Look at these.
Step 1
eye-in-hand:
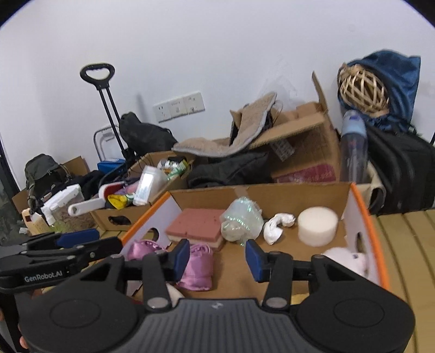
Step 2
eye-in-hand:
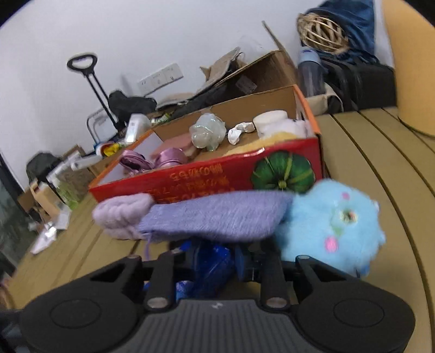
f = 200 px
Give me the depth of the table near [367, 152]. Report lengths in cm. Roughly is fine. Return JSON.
{"value_cm": 20}
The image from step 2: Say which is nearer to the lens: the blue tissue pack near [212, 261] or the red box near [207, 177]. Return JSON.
{"value": "blue tissue pack"}
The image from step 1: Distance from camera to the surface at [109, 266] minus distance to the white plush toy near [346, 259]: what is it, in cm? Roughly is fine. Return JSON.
{"value_cm": -10}
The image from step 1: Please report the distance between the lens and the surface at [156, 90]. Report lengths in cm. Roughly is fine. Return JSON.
{"value_cm": 83}
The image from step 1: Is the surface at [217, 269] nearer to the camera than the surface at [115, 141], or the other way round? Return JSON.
{"value": "surface at [217, 269]"}
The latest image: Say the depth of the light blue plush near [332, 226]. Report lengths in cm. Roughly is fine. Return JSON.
{"value_cm": 11}
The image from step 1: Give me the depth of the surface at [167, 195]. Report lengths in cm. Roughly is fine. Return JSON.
{"value_cm": 37}
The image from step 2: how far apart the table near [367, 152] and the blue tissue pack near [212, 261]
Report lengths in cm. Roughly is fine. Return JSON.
{"value_cm": 23}
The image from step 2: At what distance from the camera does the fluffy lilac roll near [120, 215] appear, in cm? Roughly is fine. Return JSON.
{"value_cm": 21}
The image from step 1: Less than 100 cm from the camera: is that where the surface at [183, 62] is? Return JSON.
{"value": true}
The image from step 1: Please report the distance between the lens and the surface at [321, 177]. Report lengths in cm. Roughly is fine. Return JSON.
{"value_cm": 42}
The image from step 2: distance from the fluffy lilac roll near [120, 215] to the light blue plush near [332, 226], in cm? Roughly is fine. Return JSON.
{"value_cm": 21}
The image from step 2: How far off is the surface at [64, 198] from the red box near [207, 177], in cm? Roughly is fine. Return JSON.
{"value_cm": 52}
